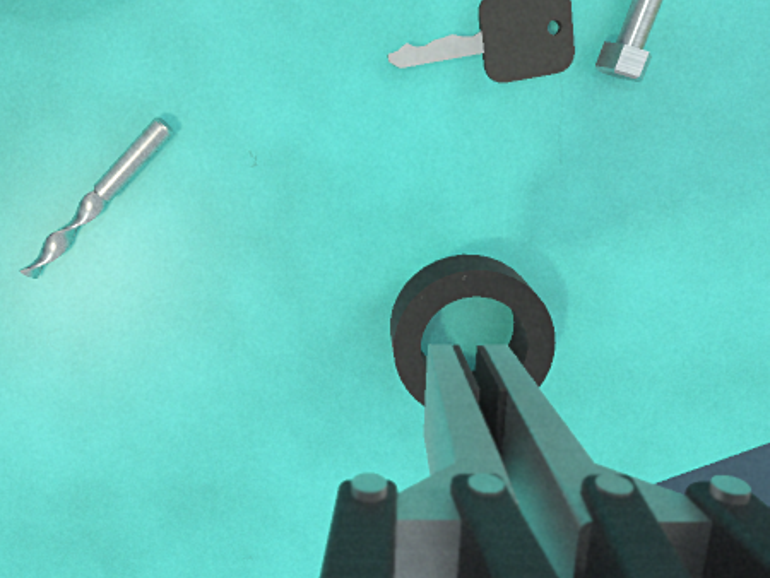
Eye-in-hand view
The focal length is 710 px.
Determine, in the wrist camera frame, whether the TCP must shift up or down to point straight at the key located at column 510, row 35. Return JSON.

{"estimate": "up"}

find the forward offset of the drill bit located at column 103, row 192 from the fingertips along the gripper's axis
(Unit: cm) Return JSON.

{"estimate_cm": 7.6}

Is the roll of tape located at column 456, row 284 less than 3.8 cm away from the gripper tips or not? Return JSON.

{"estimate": false}

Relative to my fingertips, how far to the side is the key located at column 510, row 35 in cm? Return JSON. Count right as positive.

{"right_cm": 2.3}

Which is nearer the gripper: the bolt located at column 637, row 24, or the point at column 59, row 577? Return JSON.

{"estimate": "bolt located at column 637, row 24"}

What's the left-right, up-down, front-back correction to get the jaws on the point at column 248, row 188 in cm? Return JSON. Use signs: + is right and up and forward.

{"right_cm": -5.4, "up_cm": 3.0, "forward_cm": 8.2}

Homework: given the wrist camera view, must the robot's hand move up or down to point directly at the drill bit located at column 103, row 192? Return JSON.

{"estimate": "up"}

